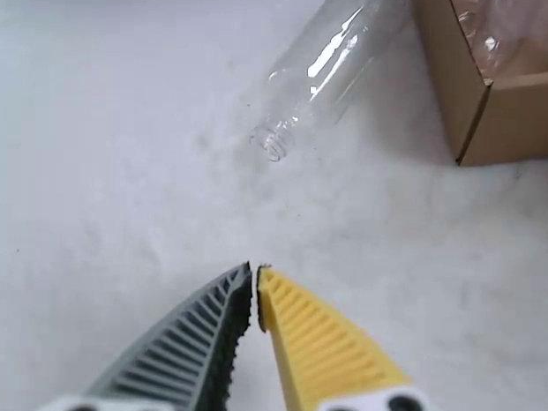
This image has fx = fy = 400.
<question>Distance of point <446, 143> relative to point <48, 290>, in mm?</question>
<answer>218mm</answer>
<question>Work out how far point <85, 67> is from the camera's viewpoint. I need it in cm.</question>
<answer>27.9cm</answer>
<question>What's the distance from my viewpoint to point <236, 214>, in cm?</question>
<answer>20.7cm</answer>
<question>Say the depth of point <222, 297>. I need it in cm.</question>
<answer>11.4cm</answer>
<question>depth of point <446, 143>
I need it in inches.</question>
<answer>8.1in</answer>
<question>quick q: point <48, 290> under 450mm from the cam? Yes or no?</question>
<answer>yes</answer>
